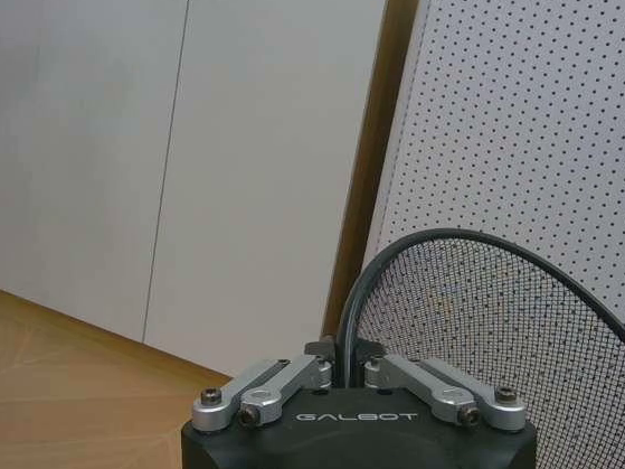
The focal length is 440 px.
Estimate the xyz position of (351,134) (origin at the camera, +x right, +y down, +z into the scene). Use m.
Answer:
(0.066, -0.168, 0.748)

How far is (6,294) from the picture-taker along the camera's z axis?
1.105m

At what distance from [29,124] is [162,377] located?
656 millimetres

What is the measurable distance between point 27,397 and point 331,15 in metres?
0.852

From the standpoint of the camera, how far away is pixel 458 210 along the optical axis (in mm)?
664

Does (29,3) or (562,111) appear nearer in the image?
(562,111)

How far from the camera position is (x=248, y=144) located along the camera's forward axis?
0.819 m

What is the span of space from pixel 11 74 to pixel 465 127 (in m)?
1.026

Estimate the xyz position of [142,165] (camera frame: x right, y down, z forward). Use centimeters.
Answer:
(-34.8, -14.2, 91.0)

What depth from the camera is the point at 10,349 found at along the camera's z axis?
915mm

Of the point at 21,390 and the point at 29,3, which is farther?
the point at 29,3

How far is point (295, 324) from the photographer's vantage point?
0.801 m

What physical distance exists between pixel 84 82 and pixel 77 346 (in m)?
0.583

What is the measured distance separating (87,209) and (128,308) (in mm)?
235

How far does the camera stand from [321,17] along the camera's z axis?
0.758 metres

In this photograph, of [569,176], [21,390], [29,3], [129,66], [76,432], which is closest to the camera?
[569,176]

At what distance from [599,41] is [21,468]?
3.268ft

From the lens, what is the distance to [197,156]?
33.90 inches

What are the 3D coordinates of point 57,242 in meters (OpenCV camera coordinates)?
(-0.582, 0.018, 1.008)

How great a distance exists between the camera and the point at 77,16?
95.6cm

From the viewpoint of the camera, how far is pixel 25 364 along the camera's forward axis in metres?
0.877

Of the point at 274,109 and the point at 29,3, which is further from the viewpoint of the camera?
the point at 29,3

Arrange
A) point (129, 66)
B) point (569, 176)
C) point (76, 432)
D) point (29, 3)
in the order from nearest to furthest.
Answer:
point (569, 176), point (76, 432), point (129, 66), point (29, 3)
